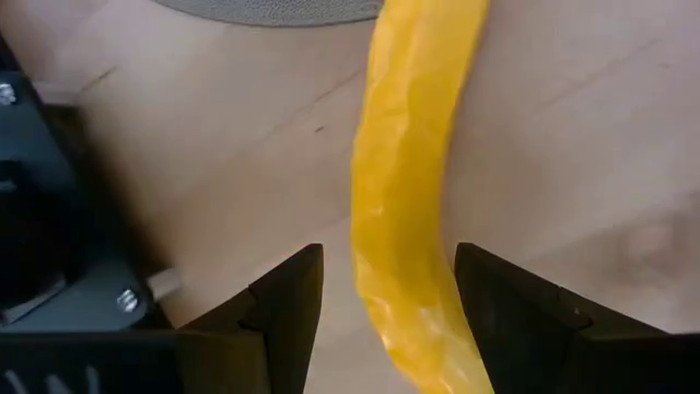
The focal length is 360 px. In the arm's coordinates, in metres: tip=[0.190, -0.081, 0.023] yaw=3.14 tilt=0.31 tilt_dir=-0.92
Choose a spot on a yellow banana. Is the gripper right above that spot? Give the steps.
Yellow banana: pixel (410, 197)
Spot straight below the gripper: (392, 245)
Gap right in the image ~ 0.007 m
Gap up in the image ~ 0.017 m
Image right, in the arm's axes = (cos(yaw), sin(yaw)) = (cos(3.14), sin(3.14)) = (-1.000, 0.002)
Image up, in the arm's axes = (-sin(yaw), cos(yaw)) = (-0.002, -1.000)
Move = gap right * image right + gap up * image up = 0.007 * (-1.000, 0.002) + 0.017 * (-0.002, -1.000) = (-0.007, -0.017) m
Goal = tip + move = (0.190, -0.081) + (-0.007, -0.017) = (0.183, -0.098) m
Length of the move = sqrt((-0.007)**2 + (-0.017)**2) = 0.018 m
Lined up (within 0.02 m)? 0.018 < 0.02, so yes
